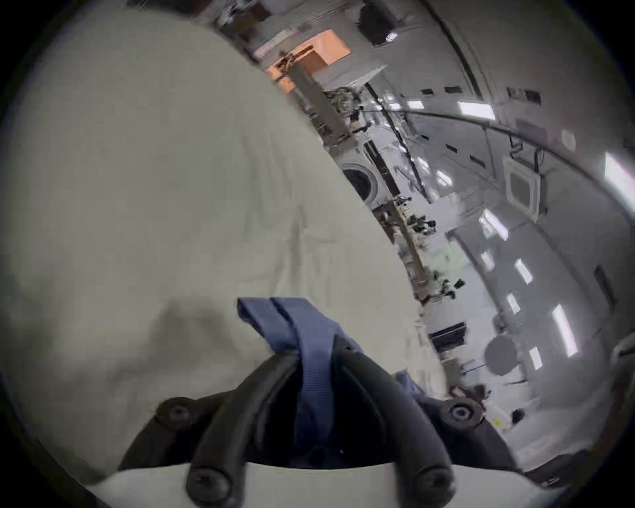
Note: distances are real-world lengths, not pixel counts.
Based on this photo, what's the distance between pixel (357, 99) and pixel (447, 248)? Reply in plain English. -> The distance of pixel (357, 99) from pixel (447, 248) is about 5.32 m.
Need depth of pixel (386, 191) from the camera. Reply in plain English. -> The distance between the lens and pixel (386, 191) is 1.57 m.
What's the depth of pixel (472, 210) in this frame? Reply in plain English. -> Looking through the camera, pixel (472, 210) is about 5.63 m away.
